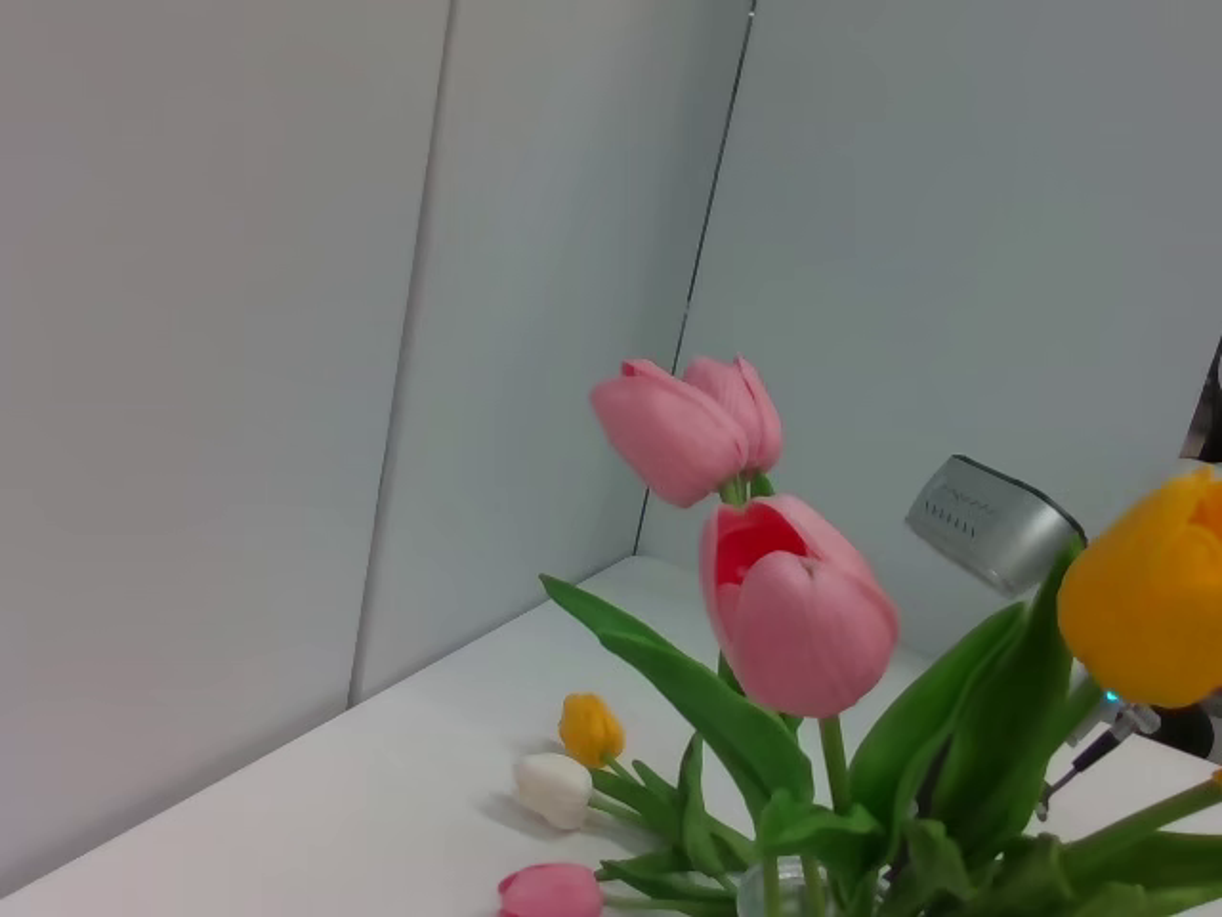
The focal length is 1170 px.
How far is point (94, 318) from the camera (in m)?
0.481
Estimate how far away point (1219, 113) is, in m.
0.844
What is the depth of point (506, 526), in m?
0.858
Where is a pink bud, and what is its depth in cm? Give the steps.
Position in the image: (676, 438)
Edges: (616, 377), (722, 482)
Size in the image = sqrt((722 - 616)**2 + (482 - 377)**2) = 149 px
Actual size ~ 4.2 cm
Depth = focal length * actual size / size in the image = 1170 * 4.2 / 149 = 33.0 cm
